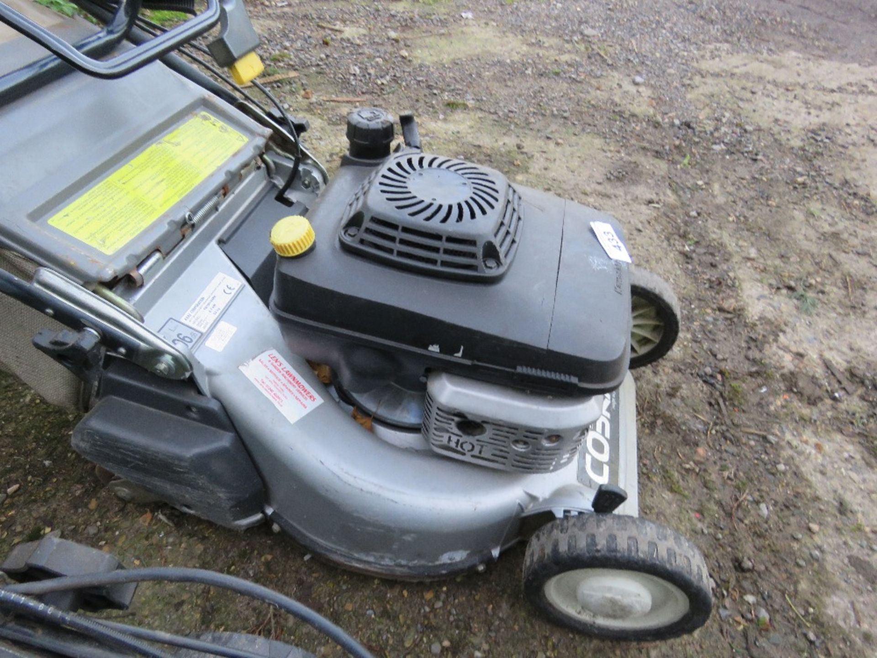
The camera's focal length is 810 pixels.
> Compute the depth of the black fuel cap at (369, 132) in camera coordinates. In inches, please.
Approximately 36.3 inches.
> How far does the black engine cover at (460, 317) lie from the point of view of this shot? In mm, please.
It's 771 millimetres away.
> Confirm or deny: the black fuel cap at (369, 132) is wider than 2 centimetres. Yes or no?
Yes.
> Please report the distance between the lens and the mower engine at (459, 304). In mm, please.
About 776 millimetres from the camera.
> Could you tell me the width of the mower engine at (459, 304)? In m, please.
roughly 0.345 metres
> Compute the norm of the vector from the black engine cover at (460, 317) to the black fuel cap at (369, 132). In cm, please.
I'd say 27.9 centimetres.
